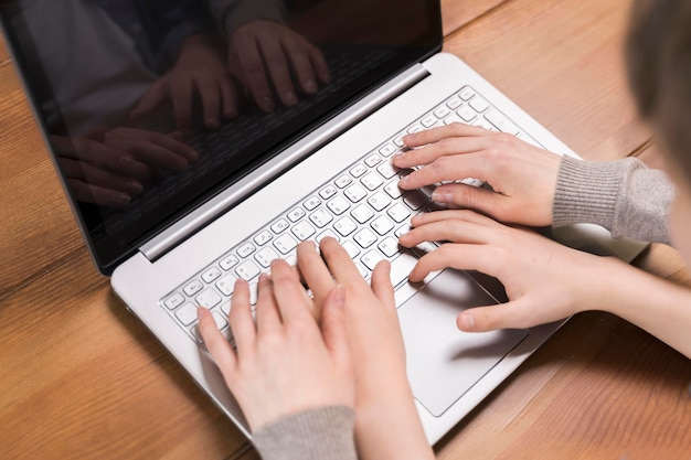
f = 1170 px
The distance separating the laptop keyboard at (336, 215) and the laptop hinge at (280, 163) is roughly 0.059 meters.
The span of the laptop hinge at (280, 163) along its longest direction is 0.249 meters.
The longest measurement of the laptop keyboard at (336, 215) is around 0.281 meters.
